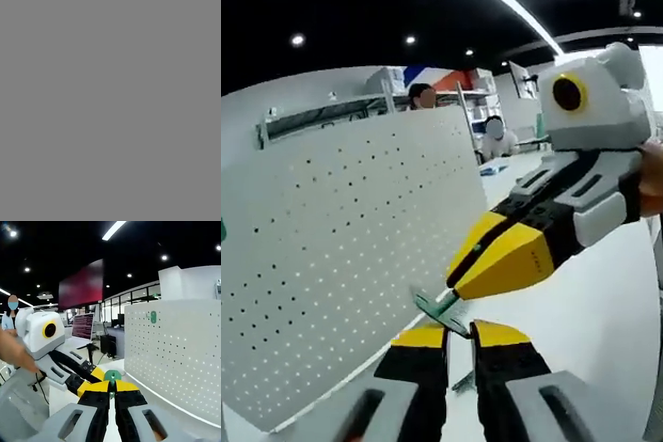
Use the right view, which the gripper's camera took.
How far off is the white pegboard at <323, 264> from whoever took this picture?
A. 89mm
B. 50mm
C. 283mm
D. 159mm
C
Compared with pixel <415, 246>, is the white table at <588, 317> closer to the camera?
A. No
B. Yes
B
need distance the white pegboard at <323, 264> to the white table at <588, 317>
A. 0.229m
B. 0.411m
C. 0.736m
B
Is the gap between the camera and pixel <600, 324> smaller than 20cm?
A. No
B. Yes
A
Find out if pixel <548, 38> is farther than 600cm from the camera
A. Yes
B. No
B
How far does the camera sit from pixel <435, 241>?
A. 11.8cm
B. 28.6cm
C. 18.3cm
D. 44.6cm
D
